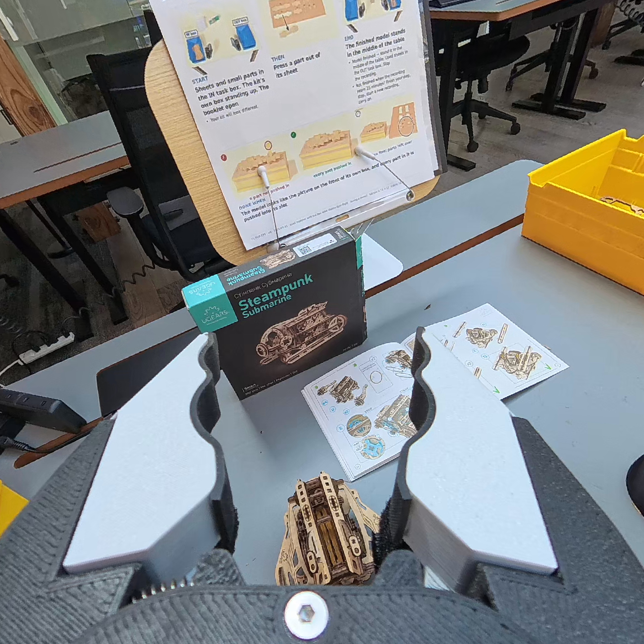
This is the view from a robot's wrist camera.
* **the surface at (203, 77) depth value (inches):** 16
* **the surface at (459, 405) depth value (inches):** 4
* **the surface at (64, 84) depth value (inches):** 135
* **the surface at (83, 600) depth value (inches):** 2
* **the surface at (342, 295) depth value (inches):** 17
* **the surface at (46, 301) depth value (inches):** 84
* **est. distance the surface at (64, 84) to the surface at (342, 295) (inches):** 167
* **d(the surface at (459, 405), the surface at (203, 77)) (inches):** 17
